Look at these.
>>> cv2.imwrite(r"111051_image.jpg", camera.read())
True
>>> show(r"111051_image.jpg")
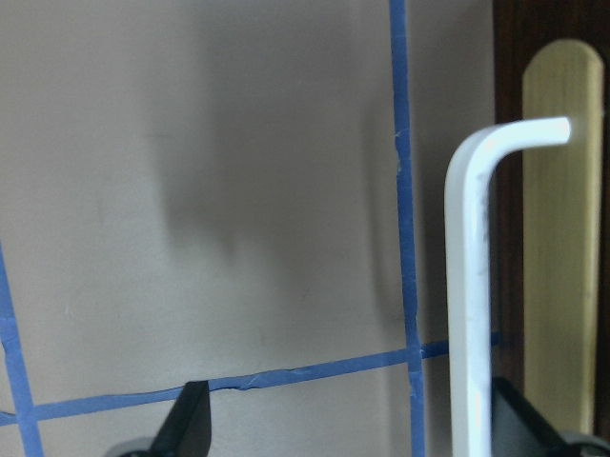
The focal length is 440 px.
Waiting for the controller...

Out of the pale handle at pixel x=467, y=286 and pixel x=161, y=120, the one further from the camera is pixel x=161, y=120.
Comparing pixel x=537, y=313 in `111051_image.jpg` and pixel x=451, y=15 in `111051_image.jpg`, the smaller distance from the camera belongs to pixel x=537, y=313 in `111051_image.jpg`.
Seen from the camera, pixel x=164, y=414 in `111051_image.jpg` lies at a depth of 27.6 centimeters.
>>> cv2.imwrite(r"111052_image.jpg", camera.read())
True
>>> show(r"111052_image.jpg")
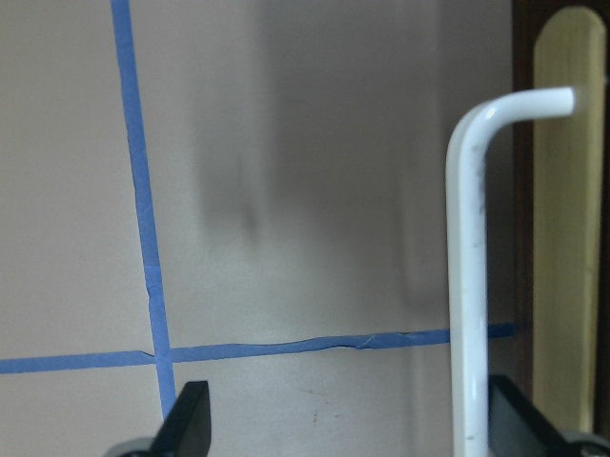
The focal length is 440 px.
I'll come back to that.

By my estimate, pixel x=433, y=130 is 27.2 centimeters from the camera.
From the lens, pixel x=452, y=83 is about 26.8 centimeters away.
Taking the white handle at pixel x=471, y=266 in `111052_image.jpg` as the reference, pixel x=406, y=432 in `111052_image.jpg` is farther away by 16.1 centimeters.
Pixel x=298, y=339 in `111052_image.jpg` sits 29.1 centimeters from the camera.
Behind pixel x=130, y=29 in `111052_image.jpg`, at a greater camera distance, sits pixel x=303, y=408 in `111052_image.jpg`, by 4.7 centimeters.
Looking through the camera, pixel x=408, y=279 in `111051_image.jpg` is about 29.2 centimeters away.
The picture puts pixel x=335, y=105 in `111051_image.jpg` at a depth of 26.6 centimeters.
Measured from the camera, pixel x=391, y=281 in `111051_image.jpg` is 29.1 centimeters away.
